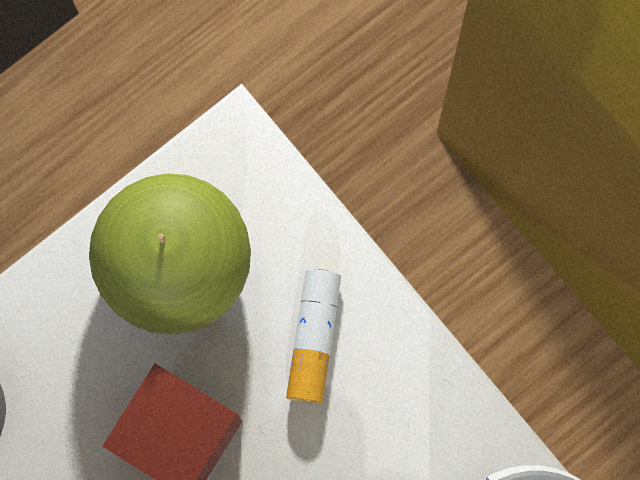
estimated 3D distance, the battery located at x=313, y=336 to the point at x=134, y=3 (centimetres)	74.9
which nearer the block located at x=172, y=429 vs the point at x=559, y=446	block located at x=172, y=429
camera depth of the battery located at x=313, y=336 (centimetres)	83.2
point-to-point distance the block located at x=172, y=429–the point at x=213, y=188 (centimetres)	11.7
lens-to-point at x=6, y=410 distance (centimetres)	84.5
measured distance the point at x=6, y=410 to the point at x=559, y=446 (centimetres)	70.0
the point at x=213, y=188 distance from lens (centimetres)	81.4
